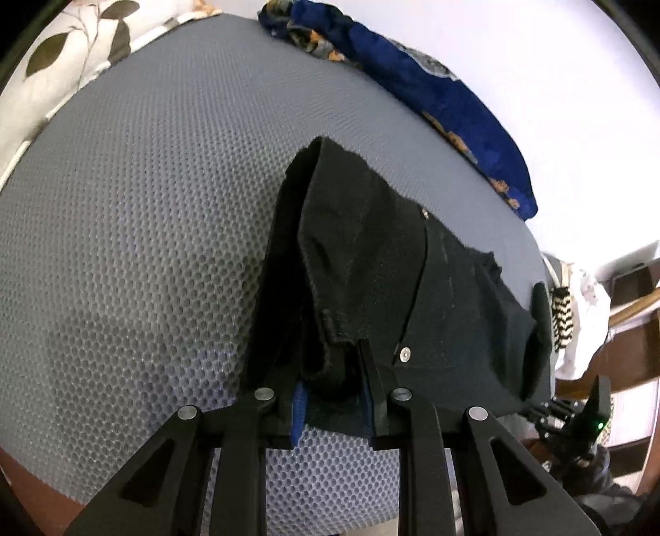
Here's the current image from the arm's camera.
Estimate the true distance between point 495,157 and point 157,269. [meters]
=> approximately 0.594 m
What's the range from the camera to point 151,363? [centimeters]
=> approximately 10.7 cm
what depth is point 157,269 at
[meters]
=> approximately 0.122 m
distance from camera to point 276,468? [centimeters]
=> approximately 12.3 cm
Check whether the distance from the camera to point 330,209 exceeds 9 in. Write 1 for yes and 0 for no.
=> 0
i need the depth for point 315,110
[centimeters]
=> approximately 23.2 cm
